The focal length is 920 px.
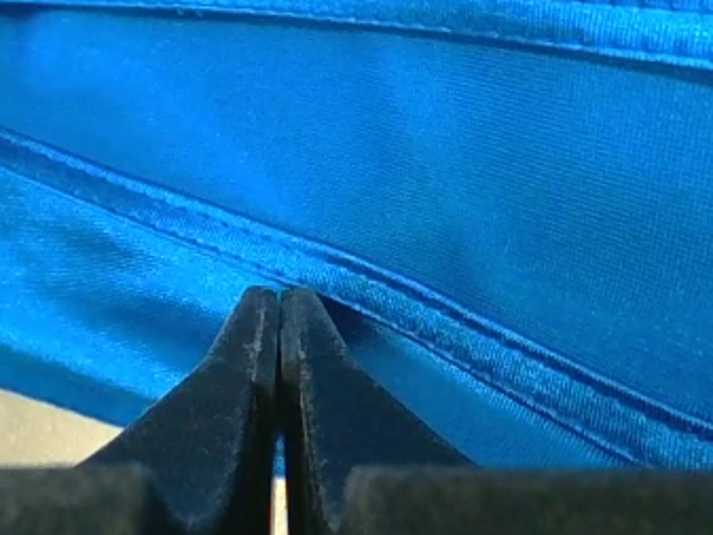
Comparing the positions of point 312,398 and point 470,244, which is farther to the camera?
point 470,244

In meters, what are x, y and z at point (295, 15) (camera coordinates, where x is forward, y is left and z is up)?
(0.145, 0.010, 0.040)

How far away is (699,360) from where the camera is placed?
0.401 ft

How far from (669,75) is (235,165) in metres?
0.072

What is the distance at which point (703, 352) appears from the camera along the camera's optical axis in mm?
122

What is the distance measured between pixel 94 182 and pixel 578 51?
92mm

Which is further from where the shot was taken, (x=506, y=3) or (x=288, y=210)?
(x=288, y=210)

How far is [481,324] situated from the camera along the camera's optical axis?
136 millimetres

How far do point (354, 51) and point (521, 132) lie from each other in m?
0.030

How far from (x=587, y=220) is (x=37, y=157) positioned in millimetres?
105

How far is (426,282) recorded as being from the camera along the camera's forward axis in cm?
14.0

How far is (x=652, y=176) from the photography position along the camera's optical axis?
0.397ft

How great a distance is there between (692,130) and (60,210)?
116 millimetres

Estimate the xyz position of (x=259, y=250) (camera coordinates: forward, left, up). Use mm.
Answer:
(154, 17, 3)

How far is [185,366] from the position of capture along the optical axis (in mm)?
168

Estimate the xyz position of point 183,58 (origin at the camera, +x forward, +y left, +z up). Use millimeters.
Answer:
(159, 31, 37)

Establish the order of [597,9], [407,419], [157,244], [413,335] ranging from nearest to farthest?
1. [407,419]
2. [597,9]
3. [413,335]
4. [157,244]

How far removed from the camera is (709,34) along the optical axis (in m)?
0.113

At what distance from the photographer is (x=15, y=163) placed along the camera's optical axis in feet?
0.574

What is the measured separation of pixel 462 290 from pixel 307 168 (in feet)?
0.107

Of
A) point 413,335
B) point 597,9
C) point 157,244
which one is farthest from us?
point 157,244

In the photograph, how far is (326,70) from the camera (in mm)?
146

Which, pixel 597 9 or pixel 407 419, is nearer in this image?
pixel 407 419
